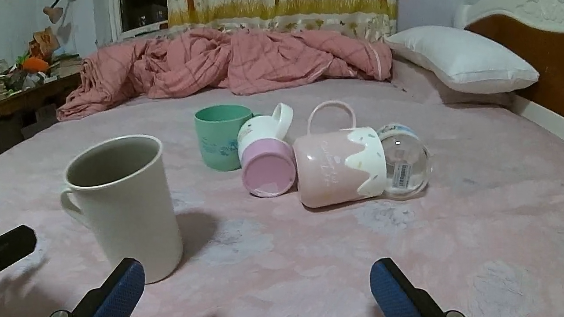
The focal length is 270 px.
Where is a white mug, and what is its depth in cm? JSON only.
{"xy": [262, 126], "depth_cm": 35.6}
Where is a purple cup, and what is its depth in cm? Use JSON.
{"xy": [267, 160], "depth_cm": 31.0}
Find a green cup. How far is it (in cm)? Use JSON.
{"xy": [218, 124], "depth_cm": 38.6}
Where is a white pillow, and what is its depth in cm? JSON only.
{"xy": [470, 63], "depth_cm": 55.6}
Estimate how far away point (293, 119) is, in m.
0.62
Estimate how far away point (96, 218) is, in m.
0.17
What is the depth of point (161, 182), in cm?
18.9
